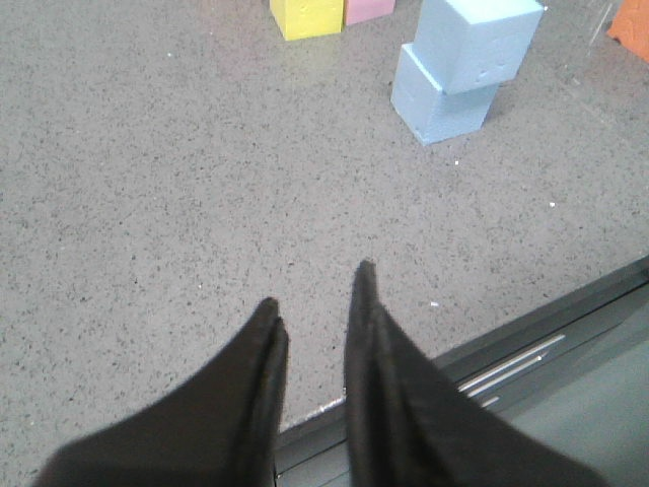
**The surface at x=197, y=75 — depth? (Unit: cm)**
Estimated at 46.6 cm.

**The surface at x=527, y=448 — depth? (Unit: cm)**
Estimated at 6.7 cm.

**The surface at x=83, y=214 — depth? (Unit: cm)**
Estimated at 36.7 cm.

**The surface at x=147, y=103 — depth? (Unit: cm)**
Estimated at 44.1 cm.

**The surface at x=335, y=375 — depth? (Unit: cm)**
Estimated at 30.6 cm.

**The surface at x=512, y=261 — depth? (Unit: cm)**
Estimated at 36.1 cm.

